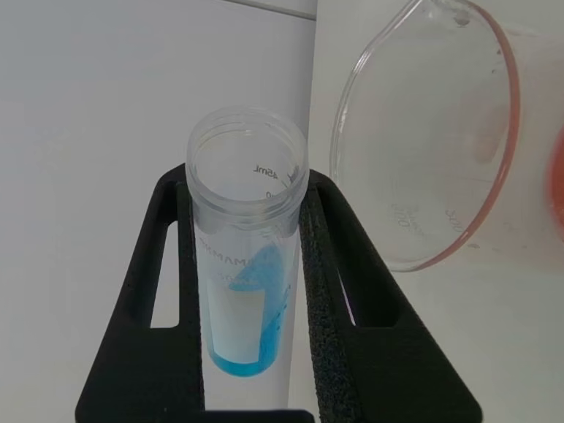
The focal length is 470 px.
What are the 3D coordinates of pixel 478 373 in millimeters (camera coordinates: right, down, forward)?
(100, 84, 264)

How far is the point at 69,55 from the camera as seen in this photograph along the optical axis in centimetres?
36.6

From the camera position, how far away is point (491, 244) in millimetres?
265

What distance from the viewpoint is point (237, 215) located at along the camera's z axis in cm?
11.2

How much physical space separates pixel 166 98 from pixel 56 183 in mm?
120

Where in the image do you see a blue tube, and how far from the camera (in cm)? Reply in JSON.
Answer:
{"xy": [248, 246], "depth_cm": 12.0}

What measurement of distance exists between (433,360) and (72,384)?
1.187 feet

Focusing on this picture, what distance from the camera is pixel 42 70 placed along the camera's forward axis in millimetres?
357

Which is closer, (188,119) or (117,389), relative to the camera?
(117,389)

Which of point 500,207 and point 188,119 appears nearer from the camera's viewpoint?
point 500,207

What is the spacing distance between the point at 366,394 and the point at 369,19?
36.2cm

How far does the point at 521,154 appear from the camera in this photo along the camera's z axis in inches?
9.82

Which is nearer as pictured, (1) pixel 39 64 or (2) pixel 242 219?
(2) pixel 242 219

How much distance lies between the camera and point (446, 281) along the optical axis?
291 mm

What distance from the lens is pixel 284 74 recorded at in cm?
44.9

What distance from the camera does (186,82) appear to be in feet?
1.340

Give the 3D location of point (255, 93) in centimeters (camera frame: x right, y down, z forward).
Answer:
(-2.6, -11.0, 43.6)

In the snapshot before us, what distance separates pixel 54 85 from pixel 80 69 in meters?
0.026
